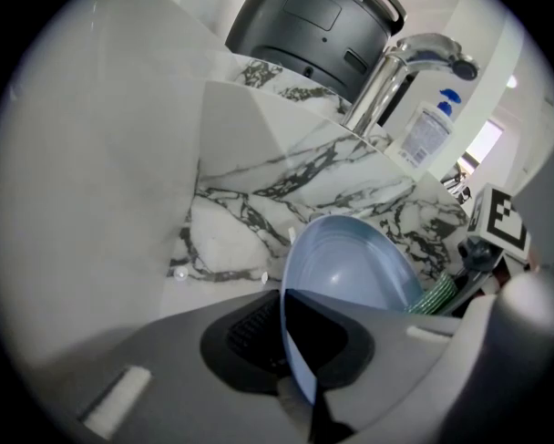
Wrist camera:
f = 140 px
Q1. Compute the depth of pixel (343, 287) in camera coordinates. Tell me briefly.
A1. Around 142 millimetres.

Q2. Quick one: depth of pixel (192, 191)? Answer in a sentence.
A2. Its depth is about 151 millimetres.

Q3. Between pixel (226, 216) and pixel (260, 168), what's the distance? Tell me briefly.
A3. Just about 74 millimetres.

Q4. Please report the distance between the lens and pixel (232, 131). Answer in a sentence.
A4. It's 129 millimetres away.

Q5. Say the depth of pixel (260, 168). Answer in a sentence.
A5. Its depth is about 168 millimetres.

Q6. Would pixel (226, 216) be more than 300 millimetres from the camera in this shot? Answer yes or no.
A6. No.

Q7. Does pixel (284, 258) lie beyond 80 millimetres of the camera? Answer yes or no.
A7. Yes.

